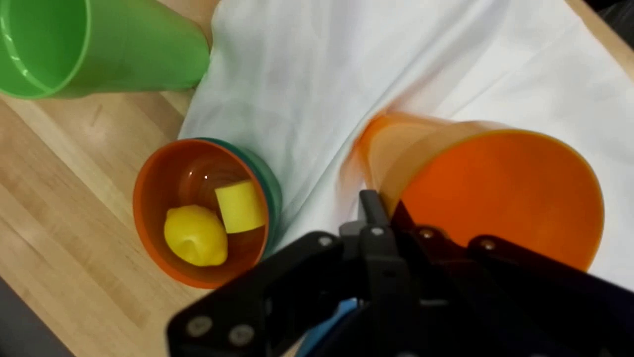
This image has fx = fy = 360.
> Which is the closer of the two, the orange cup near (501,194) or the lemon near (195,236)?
the orange cup
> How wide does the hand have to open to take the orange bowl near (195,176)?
Just about 11.9cm.
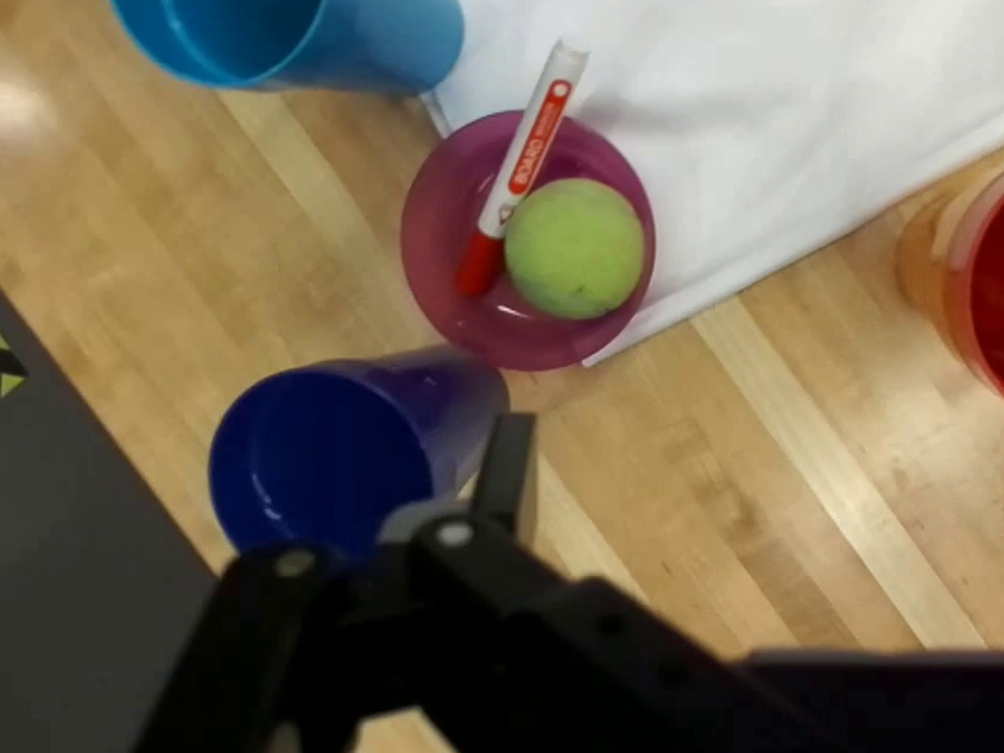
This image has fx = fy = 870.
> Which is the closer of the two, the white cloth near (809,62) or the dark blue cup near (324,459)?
the dark blue cup
